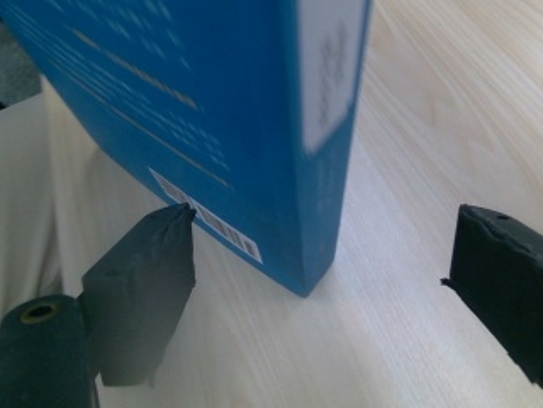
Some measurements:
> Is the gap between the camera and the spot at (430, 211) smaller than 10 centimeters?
No
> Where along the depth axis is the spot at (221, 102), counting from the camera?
9.5 centimeters
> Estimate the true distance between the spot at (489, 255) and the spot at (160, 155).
13.3 centimeters
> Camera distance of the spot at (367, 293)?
18.7 centimeters
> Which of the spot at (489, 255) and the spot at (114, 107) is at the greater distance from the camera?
The spot at (114, 107)
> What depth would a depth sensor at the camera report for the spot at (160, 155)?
16.3 centimeters
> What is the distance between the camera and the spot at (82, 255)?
21.5 centimeters
